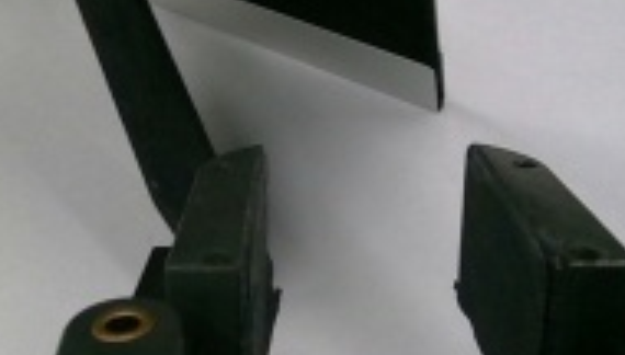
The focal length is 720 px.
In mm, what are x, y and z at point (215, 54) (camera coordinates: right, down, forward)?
(-34, -43, 246)

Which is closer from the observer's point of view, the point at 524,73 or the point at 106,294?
the point at 106,294

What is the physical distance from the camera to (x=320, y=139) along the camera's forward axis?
0.730 ft

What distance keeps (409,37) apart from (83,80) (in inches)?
4.53

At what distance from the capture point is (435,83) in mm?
212

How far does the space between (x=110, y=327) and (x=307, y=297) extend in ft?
0.417

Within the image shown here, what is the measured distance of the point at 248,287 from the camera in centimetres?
7.5

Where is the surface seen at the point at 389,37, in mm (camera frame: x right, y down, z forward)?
(22, -40, 205)

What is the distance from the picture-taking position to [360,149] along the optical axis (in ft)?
0.719

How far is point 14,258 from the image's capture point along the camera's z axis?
0.209m

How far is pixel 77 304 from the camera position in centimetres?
19.9

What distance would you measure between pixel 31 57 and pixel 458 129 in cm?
15.2

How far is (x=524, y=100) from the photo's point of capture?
225 mm

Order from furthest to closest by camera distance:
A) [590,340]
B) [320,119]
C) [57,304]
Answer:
1. [320,119]
2. [57,304]
3. [590,340]

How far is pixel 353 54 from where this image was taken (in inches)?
8.73

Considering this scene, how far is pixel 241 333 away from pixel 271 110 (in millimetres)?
162

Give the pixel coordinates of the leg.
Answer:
(120,24)

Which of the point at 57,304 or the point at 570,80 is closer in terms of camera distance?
the point at 57,304
